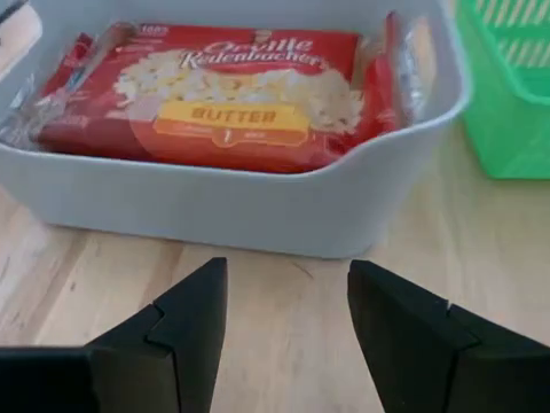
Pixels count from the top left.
Input: Which way should someone move the green basket near (540, 41) so it appears centred left-to-right in the photo, with the camera unchanged?
Output: Left.
Input: On which side of the gripper's jaws does the white bin near (315, 213) appear in the photo, left or right?
Output: Right.
Input: With the white bin near (315, 213) as the destination, does the green basket near (540, 41) travel closer to the camera or farther from the camera?
Output: Closer.
Input: For moving the green basket near (540, 41) to the white bin near (315, 213), state the direction in the image: up or down.
Output: Down.
